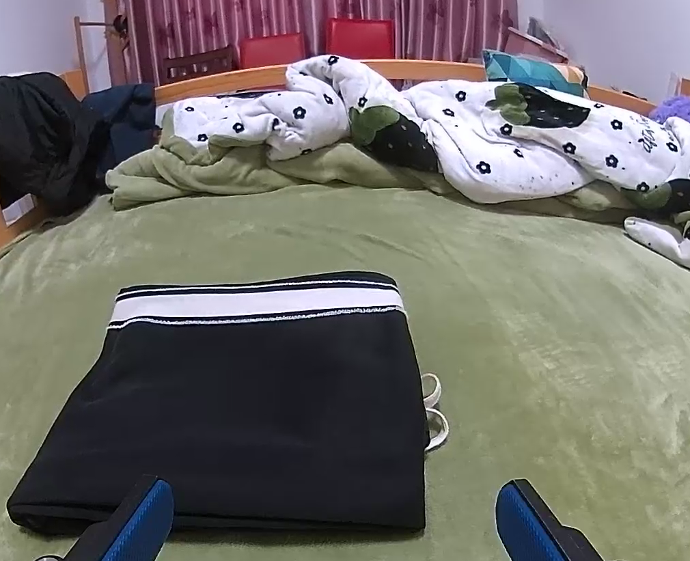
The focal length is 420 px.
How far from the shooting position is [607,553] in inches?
8.33

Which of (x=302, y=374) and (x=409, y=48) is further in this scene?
(x=409, y=48)

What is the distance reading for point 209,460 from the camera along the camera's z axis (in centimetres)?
26.1

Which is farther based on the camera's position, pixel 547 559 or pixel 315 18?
pixel 315 18

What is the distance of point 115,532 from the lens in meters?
0.07

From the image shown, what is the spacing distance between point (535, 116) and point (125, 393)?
0.84 metres

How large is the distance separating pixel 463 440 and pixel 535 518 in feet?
0.83

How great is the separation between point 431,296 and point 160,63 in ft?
7.98

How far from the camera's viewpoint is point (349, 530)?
25.1 cm

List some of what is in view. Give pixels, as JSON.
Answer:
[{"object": "white drawstring", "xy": [433, 412]}]

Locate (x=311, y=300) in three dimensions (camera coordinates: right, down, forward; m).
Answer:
(-0.031, 0.019, 0.394)

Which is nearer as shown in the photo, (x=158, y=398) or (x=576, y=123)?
(x=158, y=398)

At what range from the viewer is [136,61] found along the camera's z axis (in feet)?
6.95

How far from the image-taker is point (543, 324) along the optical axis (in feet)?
1.49

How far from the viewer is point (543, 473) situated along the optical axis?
0.28 m

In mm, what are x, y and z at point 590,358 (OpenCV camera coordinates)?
(267, 72, 398)

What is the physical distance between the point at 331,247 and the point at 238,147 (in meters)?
0.39

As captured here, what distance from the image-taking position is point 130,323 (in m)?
0.41
